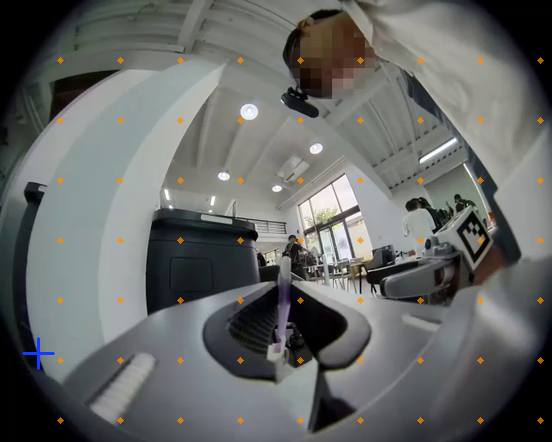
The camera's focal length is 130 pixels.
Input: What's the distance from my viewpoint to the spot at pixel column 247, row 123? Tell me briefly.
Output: Roughly 3.69 meters.
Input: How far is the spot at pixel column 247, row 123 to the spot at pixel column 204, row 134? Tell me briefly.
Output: 1.63 meters or so.
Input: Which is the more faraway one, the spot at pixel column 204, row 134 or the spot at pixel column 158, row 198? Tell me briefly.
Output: The spot at pixel column 204, row 134, I'd say.
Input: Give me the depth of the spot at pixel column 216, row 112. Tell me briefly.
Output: Estimated at 3.26 meters.
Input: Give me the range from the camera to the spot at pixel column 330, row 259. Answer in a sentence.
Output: I'd say 5.29 meters.
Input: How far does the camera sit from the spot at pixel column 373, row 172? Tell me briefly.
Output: Roughly 2.31 meters.
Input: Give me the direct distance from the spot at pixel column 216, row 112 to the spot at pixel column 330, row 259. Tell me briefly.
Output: About 7.04 meters, straight-line.
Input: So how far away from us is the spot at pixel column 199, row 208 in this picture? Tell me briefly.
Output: Close to 5.47 meters.
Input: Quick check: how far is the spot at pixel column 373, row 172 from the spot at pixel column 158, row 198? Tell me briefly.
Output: ~3.29 meters
